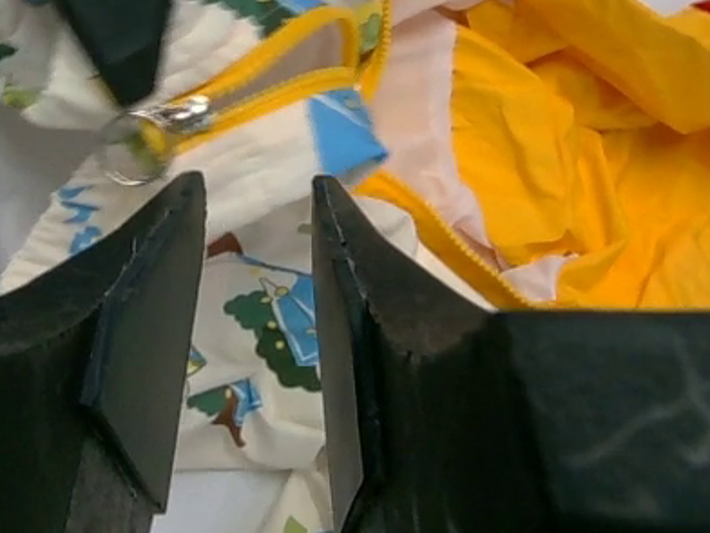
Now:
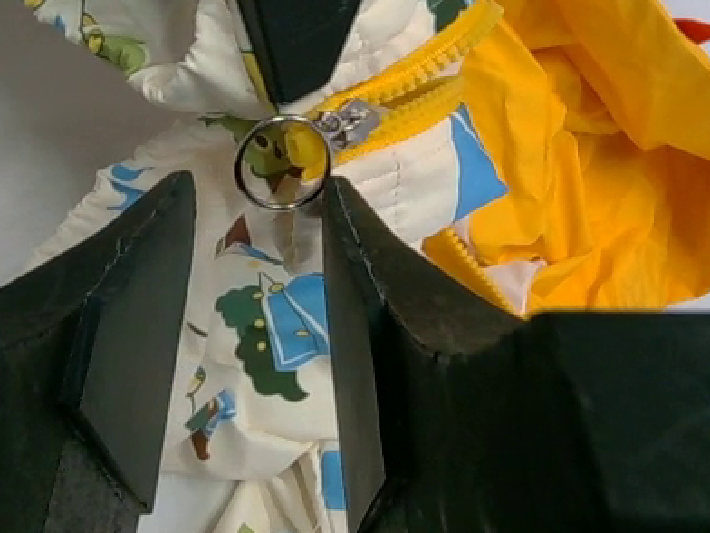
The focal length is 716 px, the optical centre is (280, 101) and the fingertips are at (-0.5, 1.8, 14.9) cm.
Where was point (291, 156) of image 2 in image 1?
[150, 147]
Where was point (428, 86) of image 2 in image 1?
[268, 80]
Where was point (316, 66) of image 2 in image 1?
[140, 76]
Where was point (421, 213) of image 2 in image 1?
[285, 175]
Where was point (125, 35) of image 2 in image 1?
[34, 90]
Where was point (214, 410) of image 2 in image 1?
[235, 402]
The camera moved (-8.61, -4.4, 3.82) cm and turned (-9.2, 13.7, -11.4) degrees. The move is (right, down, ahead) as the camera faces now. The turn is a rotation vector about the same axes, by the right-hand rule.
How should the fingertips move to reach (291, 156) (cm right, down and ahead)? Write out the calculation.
Same point in image 1: (150, 147)
Lens distortion: small
With the camera's turn undone = (150, 147) rotated by (9.2, -13.7, 11.4) degrees = (-35, -16)
Shift in x = -35 - 291 = -326 px
Pixels from centre = -35 - 280 = -315 px
Depth = (focal length × move right - pixels from centre × move ahead) / shift = (716 × (-8.61) - (-315) × 3.82) / (-326) = (-6164.76 - (-1203.3)) / (-326) = -4961.46 / (-326) = 15.2 cm
Right of the camera = (x - centre x) × depth / focal length = (291 - 280) × 15.2 / 716 = 0.2 cm
Down from the camera = (y - centre y) × depth / focal length = (156 - 101) × 15.2 / 716 = 1.2 cm
Offset = (right, down, depth) - fingertips = (0.2, 1.2, 15.2) - (-0.5, 1.8, 14.9) = (0.7, -0.6, 0.3) cm
Between the fingers? maybe
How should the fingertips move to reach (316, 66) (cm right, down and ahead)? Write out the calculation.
Same point in image 1: (140, 76)
Lens distortion: small
With the camera's turn undone = (140, 76) rotated by (9.2, -13.7, 11.4) degrees = (-34, -96)
Shift in x = -34 - 316 = -350 px
Pixels from centre = -34 - 280 = -314 px
Depth = (focal length × move right - pixels from centre × move ahead) / shift = (716 × (-8.61) - (-314) × 3.82) / (-350) = (-6164.76 - (-1199.48)) / (-350) = -4965.28 / (-350) = 14.2 cm
Right of the camera = (x - centre x) × depth / focal length = (316 - 280) × 14.2 / 716 = 0.7 cm
Down from the camera = (y - centre y) × depth / focal length = (66 - 101) × 14.2 / 716 = -0.7 cm
Offset = (right, down, depth) - fingertips = (0.7, -0.7, 14.2) - (-0.5, 1.8, 14.9) = (1.2, -2.5, -0.7) cm
Between the fingers? no
